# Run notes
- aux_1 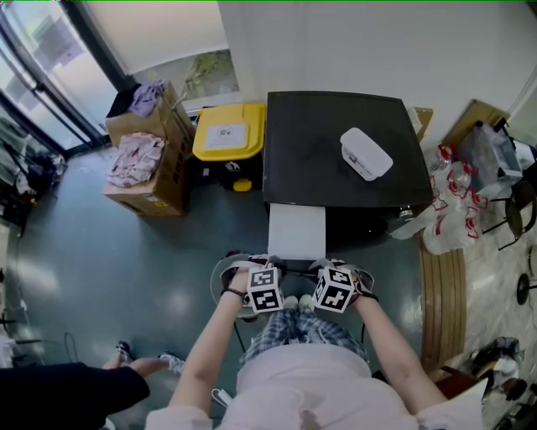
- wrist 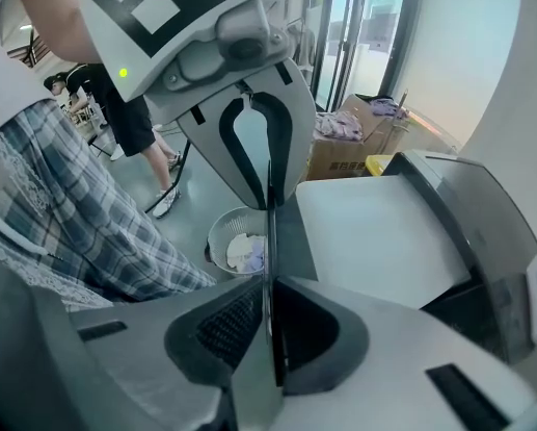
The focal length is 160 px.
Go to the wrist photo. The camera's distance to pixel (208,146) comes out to 121 mm.
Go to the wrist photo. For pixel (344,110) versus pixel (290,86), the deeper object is pixel (344,110).
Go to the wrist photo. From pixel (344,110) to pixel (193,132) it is 1386 mm.
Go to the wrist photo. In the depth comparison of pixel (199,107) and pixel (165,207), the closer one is pixel (199,107).
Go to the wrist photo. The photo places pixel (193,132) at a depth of 113 mm.
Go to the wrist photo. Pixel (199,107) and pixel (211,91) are 15 mm apart.
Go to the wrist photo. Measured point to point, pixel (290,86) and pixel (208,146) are 85 mm apart.
